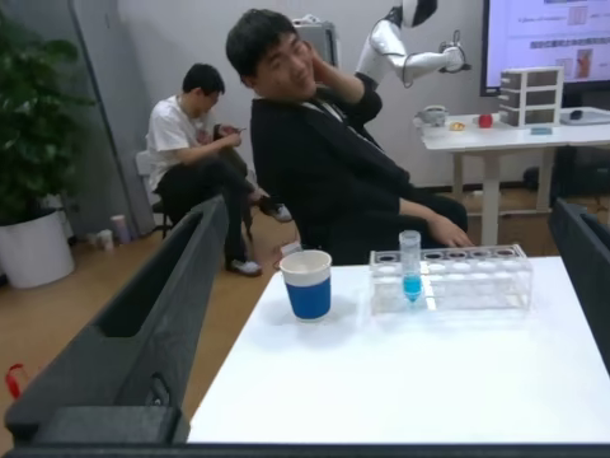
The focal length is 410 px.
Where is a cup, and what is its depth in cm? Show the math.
Pixel: (305, 265)
Opposite edges: (305, 251), (305, 319)
Size in the image = 319 - 251 = 68 px
Actual size: about 10.5 cm
Depth = focal length * actual size / size in the image = 410 * 10.5 / 68 = 63.3 cm
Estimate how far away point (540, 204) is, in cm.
290.9
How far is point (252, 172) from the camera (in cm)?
361.9
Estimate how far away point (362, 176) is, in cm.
120.4
